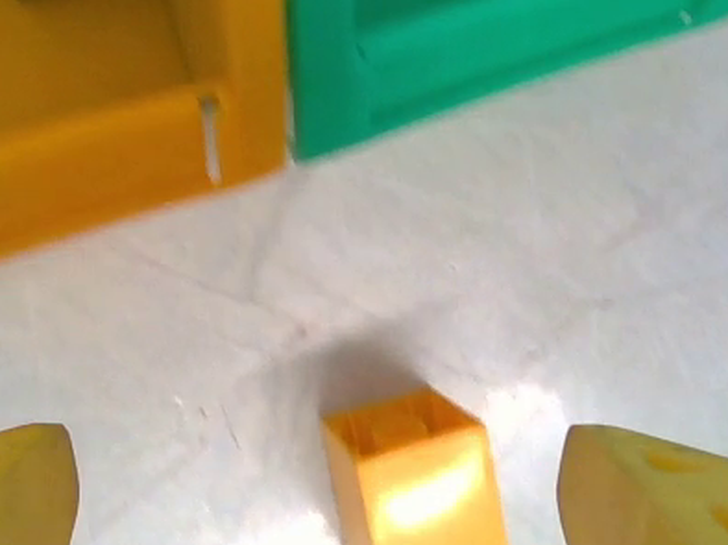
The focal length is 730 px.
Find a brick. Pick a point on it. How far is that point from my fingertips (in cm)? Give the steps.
Where the fingertips would meet: pixel (319, 465), depth ≈ 9.3 cm
Brick: pixel (411, 501), depth ≈ 16.0 cm
Forward = object depth - fingertip depth = 16.0 - 9.3 = 6.7 cm
Right of the fingertips ≈ 2.1 cm
Down from the fingertips ≈ 3.4 cm
Distance = √(forward² + right² + down²) = √(6.7² + 2.1² + 3.4²) = 7.8 cm
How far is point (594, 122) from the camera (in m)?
0.21
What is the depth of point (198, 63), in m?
0.15
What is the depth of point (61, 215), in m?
0.14
